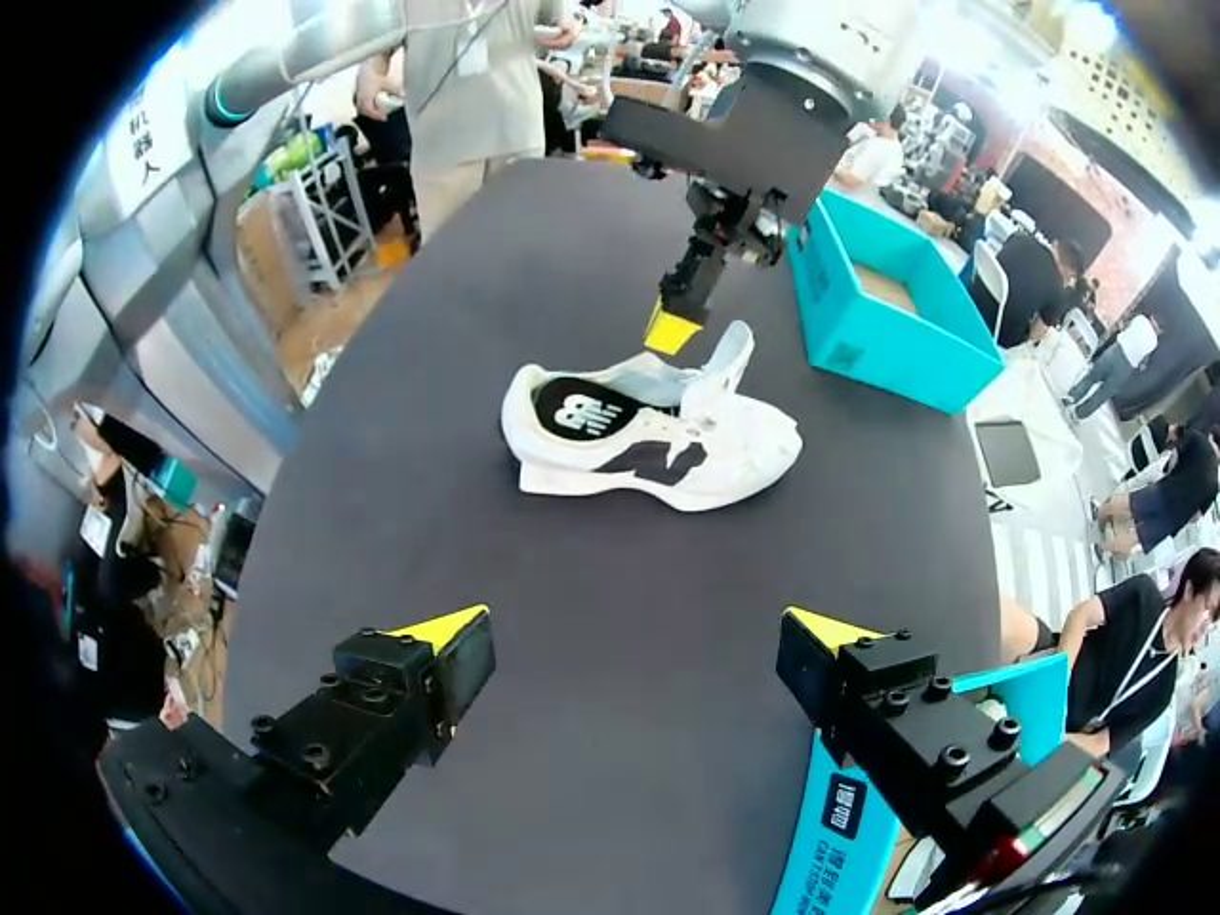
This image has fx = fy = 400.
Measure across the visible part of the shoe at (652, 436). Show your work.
Physical size ≈ 13.7 cm
Edge pixels: (635, 356), (666, 502)
Apparent size = sqrt((666 - 635)^2 + (502 - 356)^2) = 149 px
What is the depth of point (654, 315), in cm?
23.5
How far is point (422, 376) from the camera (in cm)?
42.6
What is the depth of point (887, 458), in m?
0.453
